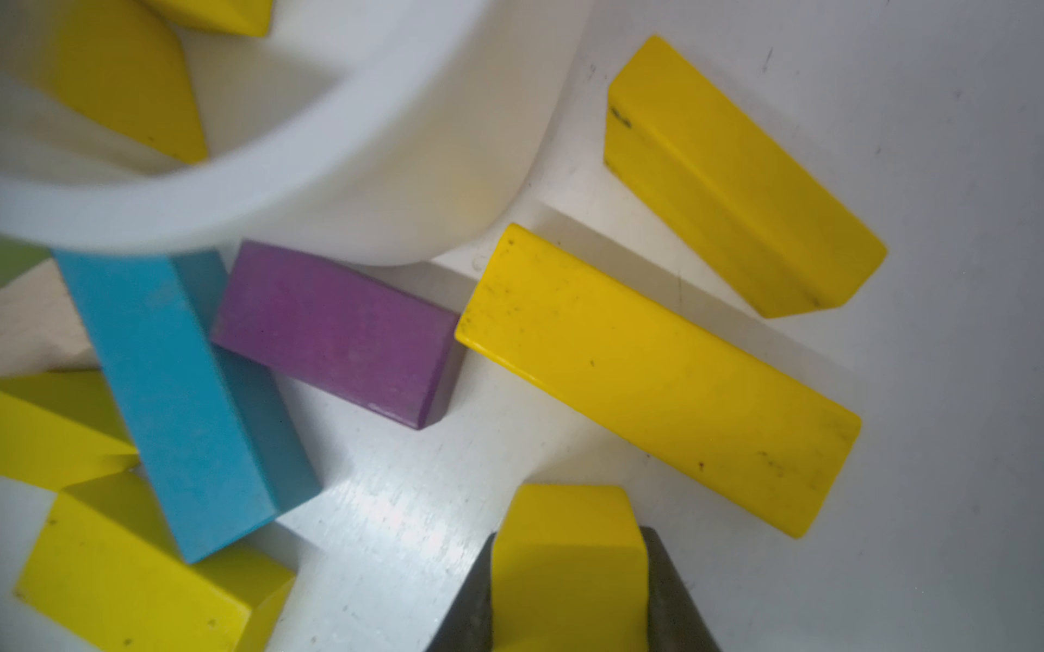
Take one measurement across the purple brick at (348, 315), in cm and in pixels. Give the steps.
Real span ≈ 2.9 cm
Edge pixels: (318, 388), (365, 275)
Span in pixels = √((365 - 318)² + (388 - 275)²) = 122 px
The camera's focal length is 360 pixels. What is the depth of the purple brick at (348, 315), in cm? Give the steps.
Depth = focal length × real span / span in pixels = 360 × 2.9 / 122 = 8.6 cm
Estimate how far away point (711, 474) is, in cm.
8.8
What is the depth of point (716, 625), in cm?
10.2
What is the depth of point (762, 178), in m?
0.078
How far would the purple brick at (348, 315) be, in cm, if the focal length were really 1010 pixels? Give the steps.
Depth = focal length × real span / span in pixels = 1010 × 2.9 / 122 = 24.0 cm
